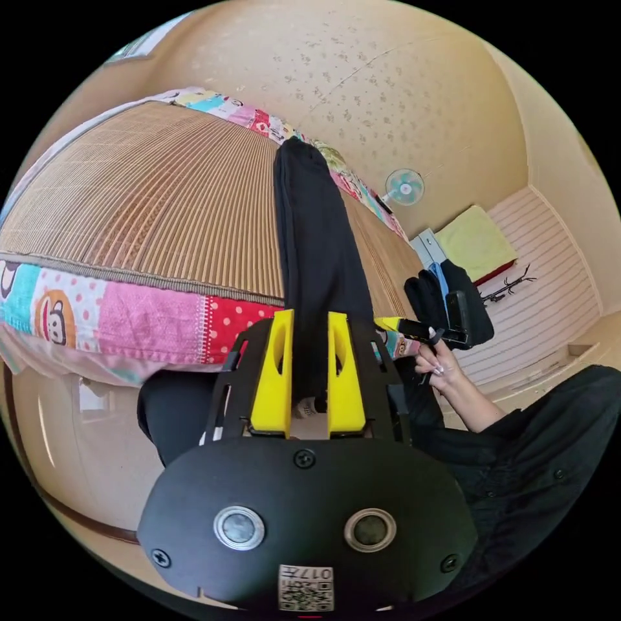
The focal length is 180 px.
Which lies at a shorter distance from the camera: the surface at (421, 253) or the surface at (162, 301)? Use a full sentence. Of the surface at (421, 253) and the surface at (162, 301), nearest the camera position is the surface at (162, 301).
Which lies at a shorter distance from the camera: the surface at (394, 197) or the surface at (160, 386)? Use a full sentence. Of the surface at (394, 197) and the surface at (160, 386), nearest the camera position is the surface at (160, 386).
Which lies at a shorter distance from the camera: the surface at (228, 343) or the surface at (383, 275)? Use a full sentence. Of the surface at (228, 343) and the surface at (383, 275), nearest the camera position is the surface at (228, 343).
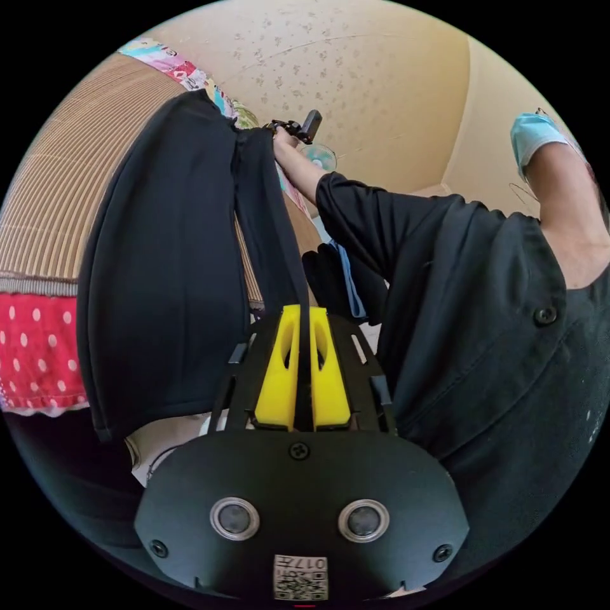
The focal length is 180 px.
Which lies at a shorter distance from the camera: the surface at (411, 176) or the surface at (318, 267)? Use a full sentence. Of the surface at (411, 176) and the surface at (318, 267), nearest the camera position is the surface at (318, 267).
Which lies at a shorter distance from the camera: the surface at (345, 162) or the surface at (328, 284)? Use a full sentence. Of the surface at (345, 162) and the surface at (328, 284), nearest the camera position is the surface at (328, 284).
Which lies at a shorter distance from the camera: the surface at (326, 299) or the surface at (379, 169)? Use a full sentence. Of the surface at (326, 299) and the surface at (379, 169), nearest the camera position is the surface at (326, 299).
